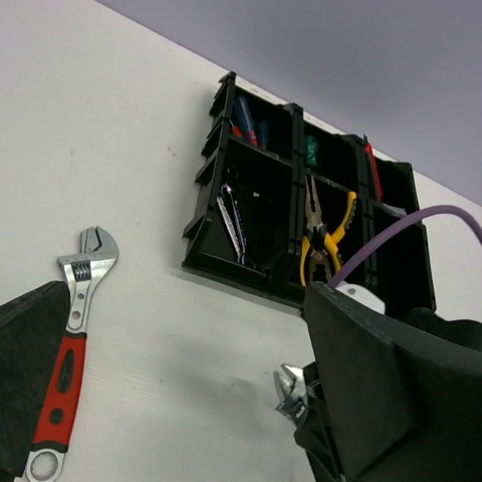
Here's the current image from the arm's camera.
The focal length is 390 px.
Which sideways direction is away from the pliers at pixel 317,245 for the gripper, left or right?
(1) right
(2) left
2
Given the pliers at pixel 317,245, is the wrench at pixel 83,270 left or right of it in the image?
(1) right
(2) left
2
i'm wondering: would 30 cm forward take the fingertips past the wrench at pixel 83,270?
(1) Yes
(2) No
1
